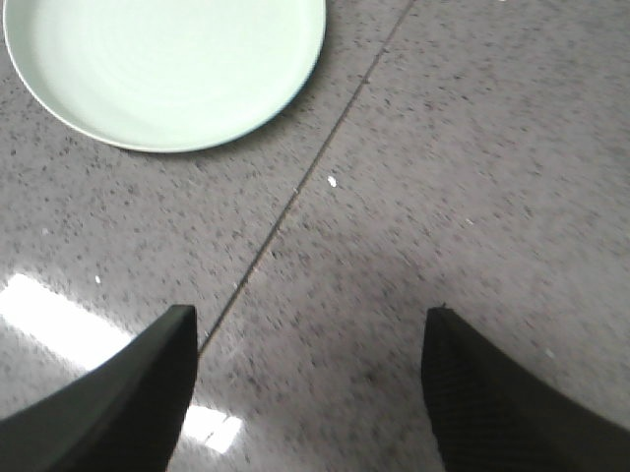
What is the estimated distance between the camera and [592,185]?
1.039ft

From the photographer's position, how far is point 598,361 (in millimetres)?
283

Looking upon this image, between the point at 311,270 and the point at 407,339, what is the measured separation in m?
0.066

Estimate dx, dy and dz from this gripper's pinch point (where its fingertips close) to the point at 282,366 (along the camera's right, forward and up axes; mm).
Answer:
(-18, 143, -49)

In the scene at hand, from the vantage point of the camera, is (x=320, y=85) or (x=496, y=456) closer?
(x=496, y=456)

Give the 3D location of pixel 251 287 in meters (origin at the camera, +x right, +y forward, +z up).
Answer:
(-0.036, 0.273, -0.038)

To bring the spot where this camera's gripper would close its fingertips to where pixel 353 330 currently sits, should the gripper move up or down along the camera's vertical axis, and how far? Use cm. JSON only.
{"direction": "down", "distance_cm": 3.3}

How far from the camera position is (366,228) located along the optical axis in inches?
11.44

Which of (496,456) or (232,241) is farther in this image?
(232,241)

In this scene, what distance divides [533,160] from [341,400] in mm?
194

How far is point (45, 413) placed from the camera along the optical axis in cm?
7.0

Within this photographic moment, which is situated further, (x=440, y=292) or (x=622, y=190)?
(x=622, y=190)

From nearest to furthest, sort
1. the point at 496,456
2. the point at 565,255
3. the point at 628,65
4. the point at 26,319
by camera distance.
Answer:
the point at 496,456 < the point at 26,319 < the point at 565,255 < the point at 628,65

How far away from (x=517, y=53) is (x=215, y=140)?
21.9cm

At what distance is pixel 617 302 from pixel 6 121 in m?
0.378

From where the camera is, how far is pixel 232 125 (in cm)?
29.4

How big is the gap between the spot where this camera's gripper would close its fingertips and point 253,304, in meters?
0.155

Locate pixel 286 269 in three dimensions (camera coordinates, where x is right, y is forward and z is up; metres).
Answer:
(-0.016, 0.279, -0.029)

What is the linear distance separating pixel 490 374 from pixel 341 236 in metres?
0.203

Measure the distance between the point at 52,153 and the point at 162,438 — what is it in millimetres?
239

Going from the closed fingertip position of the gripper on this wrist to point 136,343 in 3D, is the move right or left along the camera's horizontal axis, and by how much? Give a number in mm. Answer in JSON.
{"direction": "left", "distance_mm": 34}

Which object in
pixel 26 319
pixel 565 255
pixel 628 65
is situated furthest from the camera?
pixel 628 65

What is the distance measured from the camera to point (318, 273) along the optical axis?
28.0 cm

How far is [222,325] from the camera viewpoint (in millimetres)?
266

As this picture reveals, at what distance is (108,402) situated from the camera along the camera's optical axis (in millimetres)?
74

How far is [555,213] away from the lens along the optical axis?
308 mm

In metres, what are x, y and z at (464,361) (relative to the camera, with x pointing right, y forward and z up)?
(0.028, 0.094, -0.027)
